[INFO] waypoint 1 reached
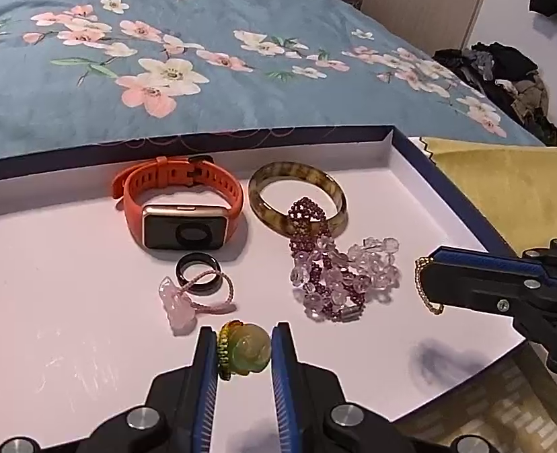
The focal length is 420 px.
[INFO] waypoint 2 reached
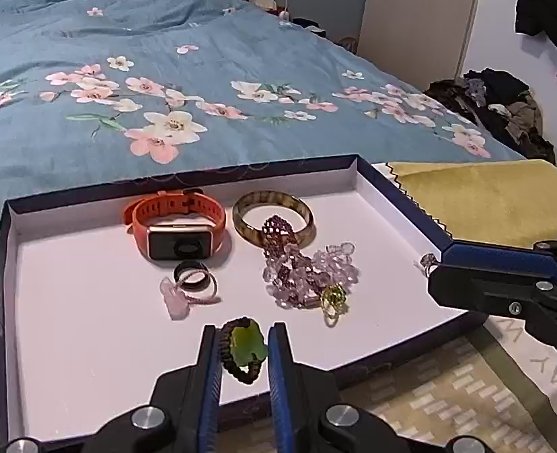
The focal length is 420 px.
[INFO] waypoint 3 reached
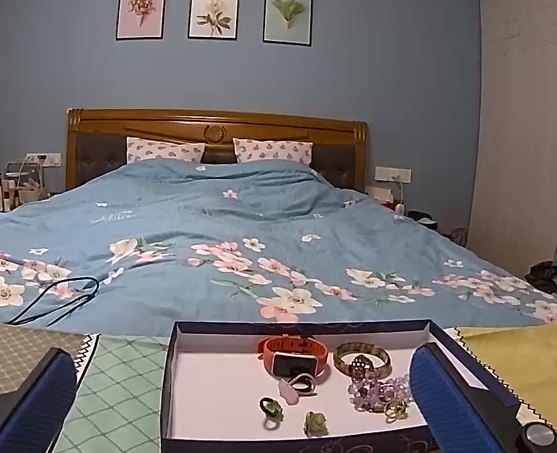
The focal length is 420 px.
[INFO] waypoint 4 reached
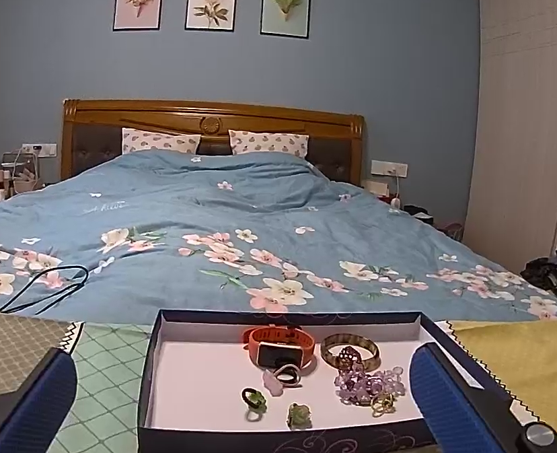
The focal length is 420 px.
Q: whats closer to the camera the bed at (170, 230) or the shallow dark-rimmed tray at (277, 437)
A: the shallow dark-rimmed tray
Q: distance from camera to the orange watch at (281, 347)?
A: 0.374 meters
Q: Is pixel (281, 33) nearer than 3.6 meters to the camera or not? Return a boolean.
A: true
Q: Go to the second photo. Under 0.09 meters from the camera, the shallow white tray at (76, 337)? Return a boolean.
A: false
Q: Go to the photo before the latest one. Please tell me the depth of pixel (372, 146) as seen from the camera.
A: 2.568 meters
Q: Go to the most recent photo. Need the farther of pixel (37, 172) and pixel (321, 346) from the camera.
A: pixel (37, 172)
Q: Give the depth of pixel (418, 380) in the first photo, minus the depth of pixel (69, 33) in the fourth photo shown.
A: -1.968 meters
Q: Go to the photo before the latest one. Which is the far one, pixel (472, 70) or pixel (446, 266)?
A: pixel (472, 70)
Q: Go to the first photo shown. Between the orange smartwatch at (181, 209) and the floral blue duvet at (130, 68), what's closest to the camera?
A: the orange smartwatch
